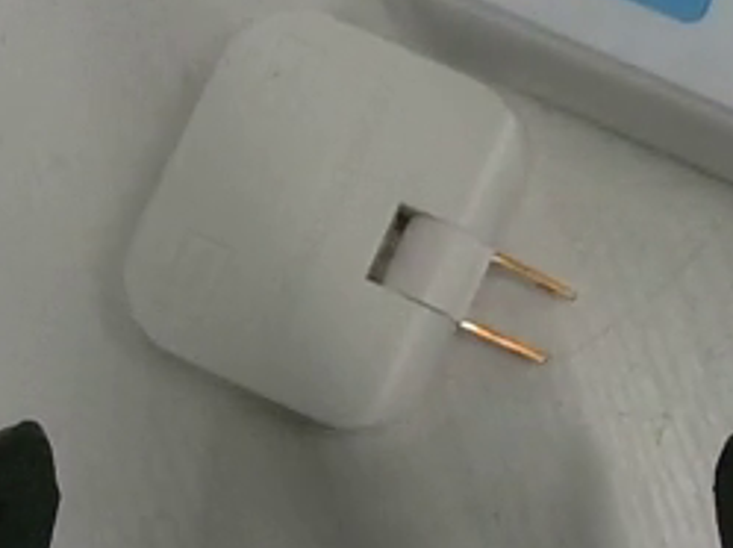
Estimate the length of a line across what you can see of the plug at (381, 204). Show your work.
Real span ≈ 6.4 cm
Endpoints: (289, 408), (443, 67)
Span in pixels = √((443 − 289)² + (408 − 67)²) = 374 px
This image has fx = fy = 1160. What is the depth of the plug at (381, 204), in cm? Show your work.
Distance from the camera = focal length × real span / span in pixels = 1160 × 6.4 / 374 = 19.9 cm
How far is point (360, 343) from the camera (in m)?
0.20
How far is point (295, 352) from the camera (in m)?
0.20
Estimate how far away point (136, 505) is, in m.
0.21
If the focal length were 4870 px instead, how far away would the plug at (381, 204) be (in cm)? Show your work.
Distance from the camera = focal length × real span / span in pixels = 4870 × 6.4 / 374 = 83.3 cm
